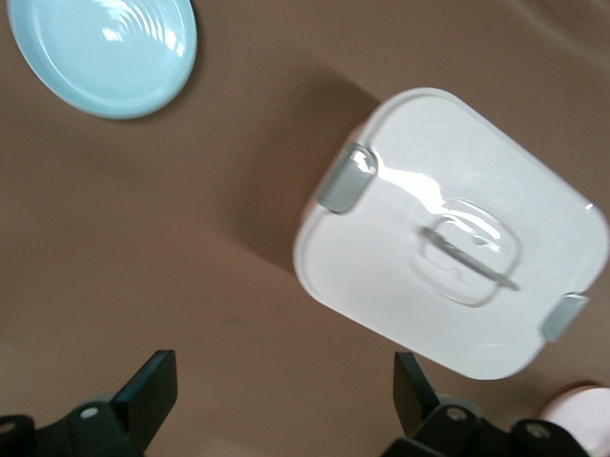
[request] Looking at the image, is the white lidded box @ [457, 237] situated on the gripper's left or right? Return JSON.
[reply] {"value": "right"}
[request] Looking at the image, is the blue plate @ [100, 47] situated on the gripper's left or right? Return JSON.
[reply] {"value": "left"}
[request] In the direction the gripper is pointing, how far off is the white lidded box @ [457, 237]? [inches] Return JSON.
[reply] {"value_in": 8.5}
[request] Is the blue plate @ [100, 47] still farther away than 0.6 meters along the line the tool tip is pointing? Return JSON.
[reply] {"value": false}
